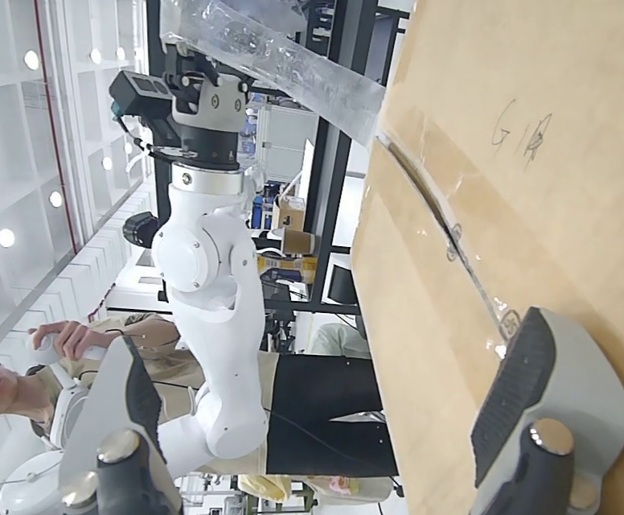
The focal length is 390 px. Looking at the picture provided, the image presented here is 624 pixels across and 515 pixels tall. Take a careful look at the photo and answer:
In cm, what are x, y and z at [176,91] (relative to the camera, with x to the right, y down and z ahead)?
(-12.3, -15.1, 38.3)

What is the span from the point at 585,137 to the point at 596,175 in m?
0.014

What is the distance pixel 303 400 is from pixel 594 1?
89.7 cm

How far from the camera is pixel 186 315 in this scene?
47.2 centimetres

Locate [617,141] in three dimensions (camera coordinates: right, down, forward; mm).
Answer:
(85, -33, 101)

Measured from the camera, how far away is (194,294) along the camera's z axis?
1.483 feet

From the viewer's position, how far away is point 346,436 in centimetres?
91.5

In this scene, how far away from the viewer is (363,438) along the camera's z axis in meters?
0.935

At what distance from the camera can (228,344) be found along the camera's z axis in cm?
48.7

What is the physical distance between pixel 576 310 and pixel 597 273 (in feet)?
0.040

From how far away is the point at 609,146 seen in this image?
10.3 centimetres

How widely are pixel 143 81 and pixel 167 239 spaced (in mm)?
170

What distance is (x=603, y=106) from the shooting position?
107mm

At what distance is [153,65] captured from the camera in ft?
2.189

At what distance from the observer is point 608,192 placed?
102 mm

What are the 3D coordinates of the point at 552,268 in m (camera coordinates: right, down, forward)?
(0.077, 0.004, 0.117)

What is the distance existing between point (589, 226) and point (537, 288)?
26mm
